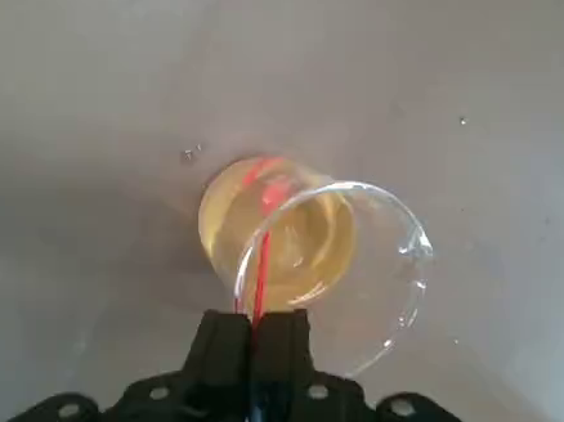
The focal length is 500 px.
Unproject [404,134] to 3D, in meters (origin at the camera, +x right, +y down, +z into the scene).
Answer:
(0.071, -0.045, 0.286)

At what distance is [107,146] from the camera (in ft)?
0.779

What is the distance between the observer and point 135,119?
238 millimetres

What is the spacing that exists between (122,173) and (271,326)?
0.140 m

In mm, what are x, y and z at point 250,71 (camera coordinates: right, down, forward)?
(-16, -71, 250)

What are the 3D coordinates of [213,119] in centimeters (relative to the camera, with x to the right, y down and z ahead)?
(-3.5, -4.7, 25.0)

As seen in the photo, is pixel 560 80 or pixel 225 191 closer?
pixel 225 191

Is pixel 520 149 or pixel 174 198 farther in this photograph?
pixel 520 149

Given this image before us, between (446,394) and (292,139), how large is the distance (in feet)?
0.696

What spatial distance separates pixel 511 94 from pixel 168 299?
0.238 m

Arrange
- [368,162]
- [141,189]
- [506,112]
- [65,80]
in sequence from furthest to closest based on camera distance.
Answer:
[506,112]
[368,162]
[141,189]
[65,80]

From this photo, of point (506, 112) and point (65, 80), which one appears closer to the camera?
point (65, 80)

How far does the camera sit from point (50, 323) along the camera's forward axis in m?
0.251

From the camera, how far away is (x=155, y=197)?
25.1 cm

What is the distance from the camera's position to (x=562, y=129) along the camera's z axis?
1.056 ft

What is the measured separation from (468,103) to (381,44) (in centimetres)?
6.9

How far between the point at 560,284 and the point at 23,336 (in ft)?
1.128

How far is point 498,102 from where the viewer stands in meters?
0.301

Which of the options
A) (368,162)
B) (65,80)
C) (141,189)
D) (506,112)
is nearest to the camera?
(65,80)

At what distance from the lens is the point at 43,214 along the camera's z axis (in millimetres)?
237

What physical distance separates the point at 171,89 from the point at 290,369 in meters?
0.167

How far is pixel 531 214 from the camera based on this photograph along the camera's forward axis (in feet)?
1.087

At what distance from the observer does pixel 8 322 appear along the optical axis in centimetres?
24.4
